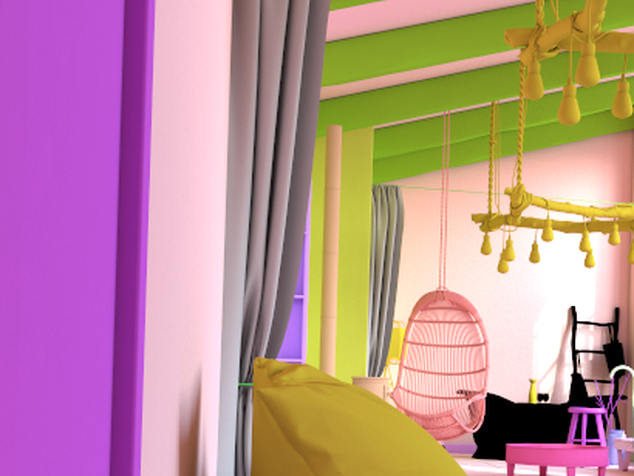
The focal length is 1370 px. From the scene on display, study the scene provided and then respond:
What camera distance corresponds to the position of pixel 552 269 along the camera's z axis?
51.8 ft

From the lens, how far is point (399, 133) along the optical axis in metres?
13.6

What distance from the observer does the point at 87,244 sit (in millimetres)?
1090

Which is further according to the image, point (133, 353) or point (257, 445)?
point (257, 445)

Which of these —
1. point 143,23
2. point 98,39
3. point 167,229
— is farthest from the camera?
point 167,229

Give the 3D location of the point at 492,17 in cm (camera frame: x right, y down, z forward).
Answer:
(122, -152, 960)

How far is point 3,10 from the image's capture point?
0.59 meters

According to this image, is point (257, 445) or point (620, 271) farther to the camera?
point (620, 271)

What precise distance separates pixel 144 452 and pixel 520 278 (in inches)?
569

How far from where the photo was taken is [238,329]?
5.46m

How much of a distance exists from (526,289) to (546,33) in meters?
9.61

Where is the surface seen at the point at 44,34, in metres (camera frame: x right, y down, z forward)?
(-0.16, -0.12, 0.85)

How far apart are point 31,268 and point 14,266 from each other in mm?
197

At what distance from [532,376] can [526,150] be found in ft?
8.52

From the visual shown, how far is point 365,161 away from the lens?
1249 centimetres

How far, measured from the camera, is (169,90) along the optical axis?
1791 mm

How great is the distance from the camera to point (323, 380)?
110 inches

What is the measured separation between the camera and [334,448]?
2.29m

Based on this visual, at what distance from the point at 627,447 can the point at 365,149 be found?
3.71 meters

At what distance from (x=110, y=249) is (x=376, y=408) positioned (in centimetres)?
130

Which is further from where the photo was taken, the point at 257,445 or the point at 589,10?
the point at 589,10

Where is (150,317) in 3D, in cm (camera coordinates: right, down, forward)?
(-18, 9, 156)

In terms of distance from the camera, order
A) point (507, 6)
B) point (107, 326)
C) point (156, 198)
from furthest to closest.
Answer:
point (507, 6) → point (156, 198) → point (107, 326)
